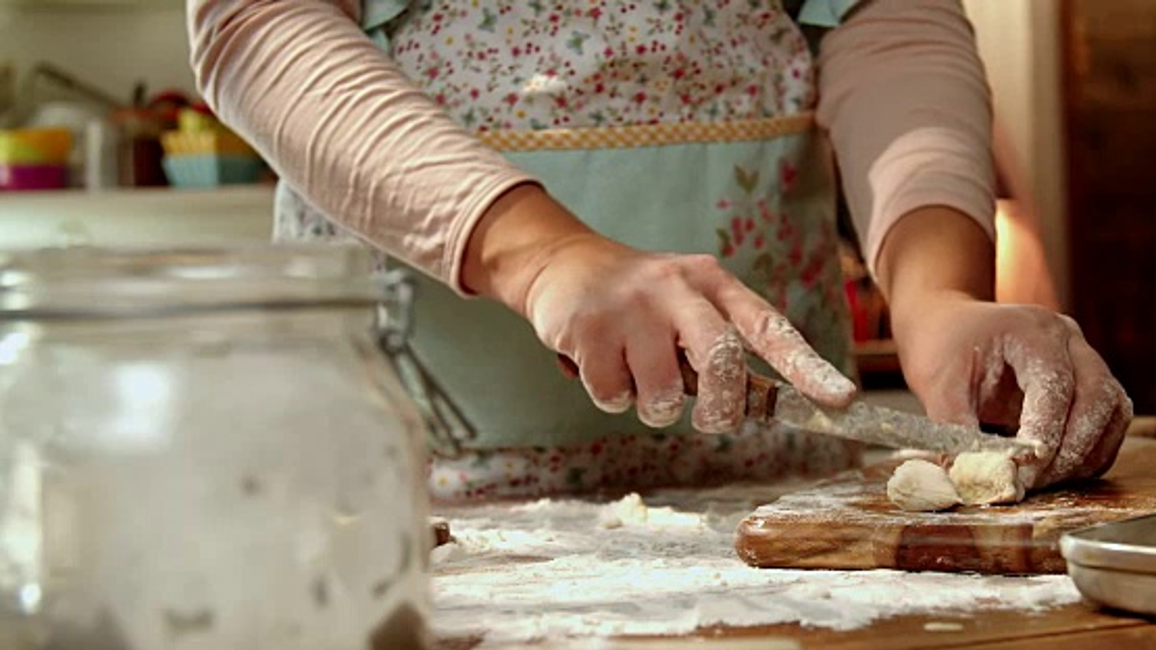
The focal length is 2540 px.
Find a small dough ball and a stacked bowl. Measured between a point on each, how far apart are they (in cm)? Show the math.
Small dough ball: pixel (986, 478), depth ≈ 134.3 cm
Stacked bowl: pixel (209, 155), depth ≈ 306.7 cm
Gap across the image ≈ 78.9 cm
Depth gap = 306.7 - 134.3 = 172.4 cm
Straight-line distance = √(gap across the image² + depth gap²) = √(78.9² + 172.4²) = 189.6 cm
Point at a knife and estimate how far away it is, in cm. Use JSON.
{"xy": [865, 419], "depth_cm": 134.9}
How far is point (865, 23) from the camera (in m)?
1.732
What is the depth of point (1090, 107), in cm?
379.4
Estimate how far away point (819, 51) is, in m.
1.768
